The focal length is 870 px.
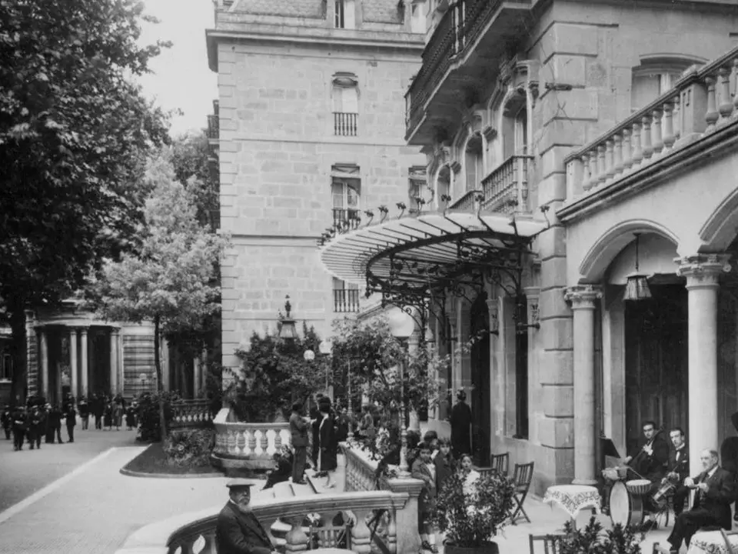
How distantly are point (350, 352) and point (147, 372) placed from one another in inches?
1734

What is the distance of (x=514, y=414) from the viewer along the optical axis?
17.4 meters

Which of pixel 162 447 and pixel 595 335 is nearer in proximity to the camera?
pixel 595 335

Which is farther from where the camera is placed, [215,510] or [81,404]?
[81,404]

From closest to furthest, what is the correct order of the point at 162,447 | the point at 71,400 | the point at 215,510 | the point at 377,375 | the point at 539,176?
the point at 215,510
the point at 377,375
the point at 539,176
the point at 162,447
the point at 71,400

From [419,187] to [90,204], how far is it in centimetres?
1639

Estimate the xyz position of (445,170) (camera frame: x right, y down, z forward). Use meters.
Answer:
(2.11, -2.93, 23.98)

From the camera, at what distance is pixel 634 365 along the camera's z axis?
48.2 feet

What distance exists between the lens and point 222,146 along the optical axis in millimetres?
30562

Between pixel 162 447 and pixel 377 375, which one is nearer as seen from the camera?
pixel 377 375

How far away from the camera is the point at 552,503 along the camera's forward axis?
39.0 feet

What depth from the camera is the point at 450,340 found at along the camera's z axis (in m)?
21.0

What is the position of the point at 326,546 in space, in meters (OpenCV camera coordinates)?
(-0.50, 3.19, 10.32)

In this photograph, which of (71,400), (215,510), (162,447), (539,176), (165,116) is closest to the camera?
(215,510)

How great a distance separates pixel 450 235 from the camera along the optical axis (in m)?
14.8

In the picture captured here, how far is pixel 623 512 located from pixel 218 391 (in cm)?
2111

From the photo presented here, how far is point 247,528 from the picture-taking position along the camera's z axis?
7838 millimetres

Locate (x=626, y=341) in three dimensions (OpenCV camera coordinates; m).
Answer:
(4.35, 1.09, 14.70)

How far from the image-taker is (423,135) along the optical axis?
78.7ft

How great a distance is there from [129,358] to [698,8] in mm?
46845

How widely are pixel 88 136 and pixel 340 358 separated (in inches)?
248

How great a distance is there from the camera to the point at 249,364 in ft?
95.0

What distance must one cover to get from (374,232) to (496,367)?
4582mm
